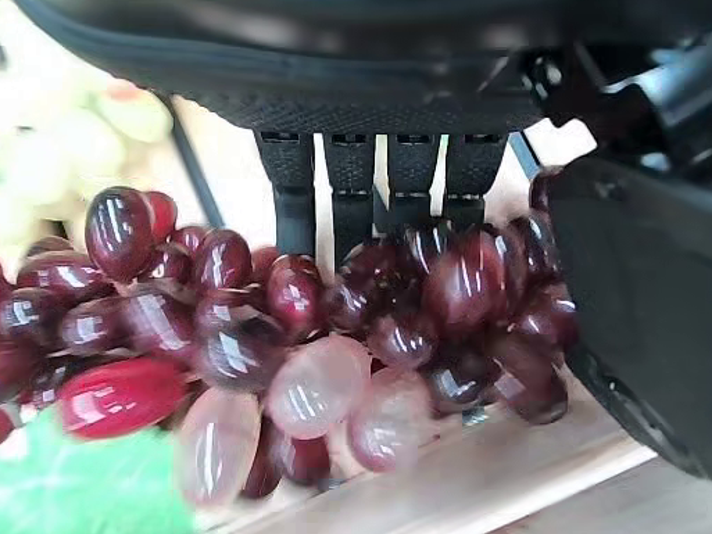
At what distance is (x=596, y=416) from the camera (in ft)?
0.422

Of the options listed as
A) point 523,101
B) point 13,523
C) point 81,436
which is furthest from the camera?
point 13,523

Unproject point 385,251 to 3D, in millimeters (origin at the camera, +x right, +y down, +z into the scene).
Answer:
(9, -5, 128)

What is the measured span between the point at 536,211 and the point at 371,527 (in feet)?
0.371

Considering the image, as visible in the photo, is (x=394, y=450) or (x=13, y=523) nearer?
(x=394, y=450)

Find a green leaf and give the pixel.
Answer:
[61,497]

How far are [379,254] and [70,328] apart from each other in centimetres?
8.7

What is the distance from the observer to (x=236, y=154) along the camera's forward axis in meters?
0.187

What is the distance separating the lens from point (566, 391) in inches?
4.77

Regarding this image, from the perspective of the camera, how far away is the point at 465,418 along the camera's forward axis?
6.28 inches

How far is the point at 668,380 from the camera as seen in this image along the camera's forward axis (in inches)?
2.50

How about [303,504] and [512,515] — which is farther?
[303,504]

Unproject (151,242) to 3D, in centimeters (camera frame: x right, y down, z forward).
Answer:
(-6.0, -0.8, 12.8)

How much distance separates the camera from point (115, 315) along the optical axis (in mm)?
118

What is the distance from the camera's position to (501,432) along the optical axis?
14.6cm

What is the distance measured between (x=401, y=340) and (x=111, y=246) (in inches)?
3.32

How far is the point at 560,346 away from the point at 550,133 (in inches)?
4.36

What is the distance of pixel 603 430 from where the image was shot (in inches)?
4.80
